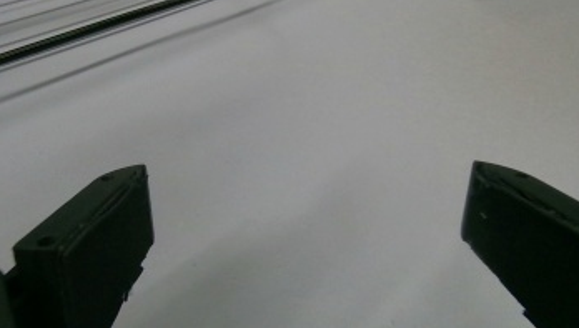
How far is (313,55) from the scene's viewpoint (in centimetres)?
20.3

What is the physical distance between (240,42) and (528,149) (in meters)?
0.158

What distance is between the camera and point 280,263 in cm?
13.4

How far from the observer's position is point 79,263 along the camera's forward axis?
0.063 m

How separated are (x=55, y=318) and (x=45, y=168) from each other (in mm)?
105

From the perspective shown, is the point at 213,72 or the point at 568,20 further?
the point at 568,20

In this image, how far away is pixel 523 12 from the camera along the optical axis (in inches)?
9.99

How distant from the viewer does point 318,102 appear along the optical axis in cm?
18.3

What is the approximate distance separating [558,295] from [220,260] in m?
0.098

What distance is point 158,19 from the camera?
206 mm

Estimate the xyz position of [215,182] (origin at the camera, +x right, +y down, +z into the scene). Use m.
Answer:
(-0.031, 0.008, 0.150)

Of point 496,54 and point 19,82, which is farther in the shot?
point 496,54

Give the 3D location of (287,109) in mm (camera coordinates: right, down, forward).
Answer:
(-1, -27, 178)

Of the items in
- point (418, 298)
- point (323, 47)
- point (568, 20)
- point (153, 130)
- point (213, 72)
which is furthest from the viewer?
point (568, 20)

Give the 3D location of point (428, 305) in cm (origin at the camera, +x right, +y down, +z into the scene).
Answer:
(5.0, 5.1, 13.2)

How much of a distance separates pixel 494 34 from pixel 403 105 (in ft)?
0.333

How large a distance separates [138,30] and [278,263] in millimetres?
153

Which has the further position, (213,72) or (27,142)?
(213,72)

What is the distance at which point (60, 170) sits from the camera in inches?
5.67

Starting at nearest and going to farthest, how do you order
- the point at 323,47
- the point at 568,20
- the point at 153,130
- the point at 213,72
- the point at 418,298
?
the point at 418,298
the point at 153,130
the point at 213,72
the point at 323,47
the point at 568,20

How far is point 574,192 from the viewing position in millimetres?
170

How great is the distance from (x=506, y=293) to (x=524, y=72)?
0.140 meters

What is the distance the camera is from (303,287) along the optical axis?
0.130 metres
